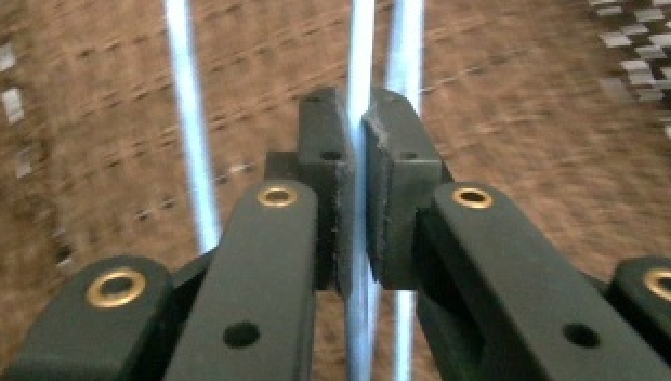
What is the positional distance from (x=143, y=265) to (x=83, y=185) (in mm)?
136

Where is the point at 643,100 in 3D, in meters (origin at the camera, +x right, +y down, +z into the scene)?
(0.132, -0.039, 0.203)

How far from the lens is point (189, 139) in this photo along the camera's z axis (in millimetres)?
186

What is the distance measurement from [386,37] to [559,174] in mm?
92

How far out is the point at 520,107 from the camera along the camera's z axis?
0.202 metres

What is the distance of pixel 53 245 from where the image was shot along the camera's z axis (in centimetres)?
17.5

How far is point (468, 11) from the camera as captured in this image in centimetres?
21.1

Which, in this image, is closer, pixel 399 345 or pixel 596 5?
pixel 399 345

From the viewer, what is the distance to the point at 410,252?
0.090 m

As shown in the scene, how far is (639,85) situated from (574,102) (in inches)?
1.10

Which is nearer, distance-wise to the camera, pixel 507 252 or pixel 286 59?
pixel 507 252

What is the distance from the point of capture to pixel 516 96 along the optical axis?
0.666 feet

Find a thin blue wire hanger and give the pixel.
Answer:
(360, 40)

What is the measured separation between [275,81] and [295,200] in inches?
5.05

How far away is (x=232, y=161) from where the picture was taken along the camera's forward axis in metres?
0.187

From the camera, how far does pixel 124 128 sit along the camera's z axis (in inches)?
7.37

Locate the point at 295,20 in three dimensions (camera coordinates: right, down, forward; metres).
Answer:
(-0.018, -0.075, 0.204)

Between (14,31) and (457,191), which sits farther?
(14,31)
